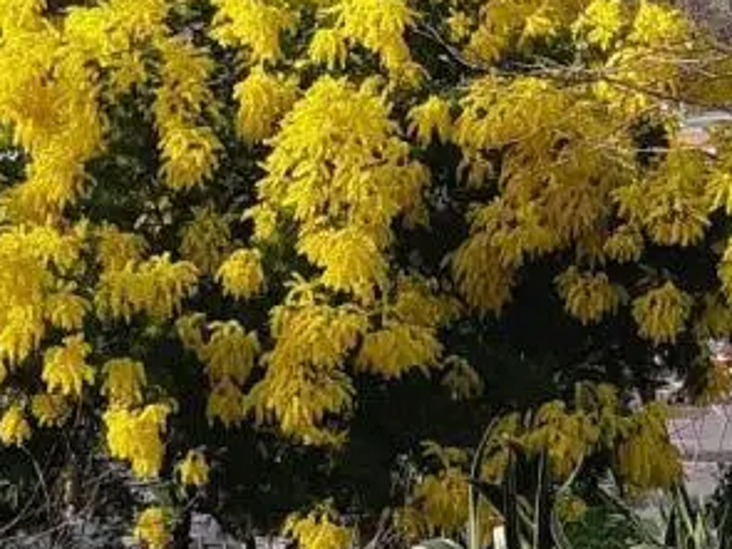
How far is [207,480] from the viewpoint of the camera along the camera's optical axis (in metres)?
9.00

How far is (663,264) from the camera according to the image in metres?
9.45

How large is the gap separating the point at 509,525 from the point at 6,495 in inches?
78.2

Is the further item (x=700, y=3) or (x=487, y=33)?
(x=700, y=3)

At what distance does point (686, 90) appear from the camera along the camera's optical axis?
383 inches

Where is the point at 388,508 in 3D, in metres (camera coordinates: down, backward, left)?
(0.94, -9.20, -0.09)

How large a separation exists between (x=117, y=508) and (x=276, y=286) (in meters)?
1.43

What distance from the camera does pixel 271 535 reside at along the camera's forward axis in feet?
31.2

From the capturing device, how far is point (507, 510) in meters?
8.66

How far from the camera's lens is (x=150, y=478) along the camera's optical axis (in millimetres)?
9214

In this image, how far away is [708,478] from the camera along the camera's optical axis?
21.7 metres

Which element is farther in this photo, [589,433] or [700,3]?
[700,3]

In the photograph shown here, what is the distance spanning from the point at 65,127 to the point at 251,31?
35.8 inches

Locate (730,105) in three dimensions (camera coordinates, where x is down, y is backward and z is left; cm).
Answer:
(-72, -982, -156)

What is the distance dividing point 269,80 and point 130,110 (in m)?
0.56

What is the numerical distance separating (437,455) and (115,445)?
1619 millimetres

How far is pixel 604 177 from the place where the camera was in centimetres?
929

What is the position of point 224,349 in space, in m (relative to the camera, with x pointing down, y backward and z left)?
(0.28, -8.54, 0.53)

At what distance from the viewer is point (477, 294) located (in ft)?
30.5

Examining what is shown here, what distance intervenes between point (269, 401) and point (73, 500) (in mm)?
1158

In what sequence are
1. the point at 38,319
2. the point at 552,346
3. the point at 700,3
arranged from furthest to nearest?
the point at 700,3
the point at 552,346
the point at 38,319

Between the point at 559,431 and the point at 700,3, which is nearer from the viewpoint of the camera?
the point at 559,431

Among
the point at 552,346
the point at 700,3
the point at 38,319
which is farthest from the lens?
the point at 700,3
